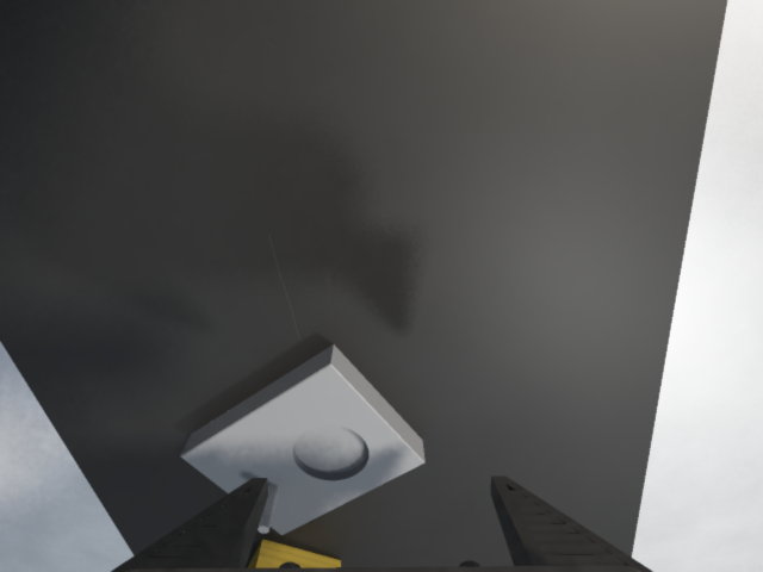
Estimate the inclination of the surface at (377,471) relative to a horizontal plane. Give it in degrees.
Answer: 0
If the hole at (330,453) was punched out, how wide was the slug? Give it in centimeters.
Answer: 3.2
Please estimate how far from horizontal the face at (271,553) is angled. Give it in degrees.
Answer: 90
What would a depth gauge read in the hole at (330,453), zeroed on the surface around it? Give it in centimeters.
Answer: 0.4
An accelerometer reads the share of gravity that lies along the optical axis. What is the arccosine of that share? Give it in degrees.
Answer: 27
